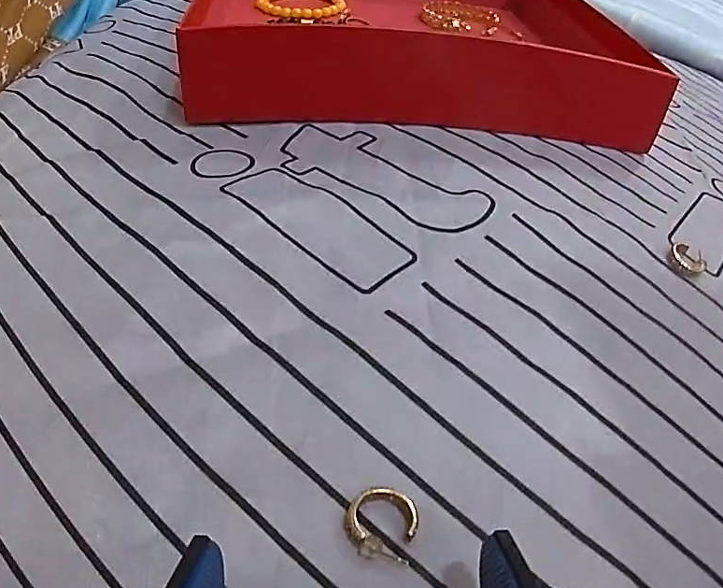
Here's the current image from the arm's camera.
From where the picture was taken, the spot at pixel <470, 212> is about 22 centimeters away.
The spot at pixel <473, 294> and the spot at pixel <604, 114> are 15 centimeters apart.
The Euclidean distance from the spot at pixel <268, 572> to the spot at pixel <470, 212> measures 15 centimeters.
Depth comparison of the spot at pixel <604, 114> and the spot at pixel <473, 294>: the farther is the spot at pixel <604, 114>.
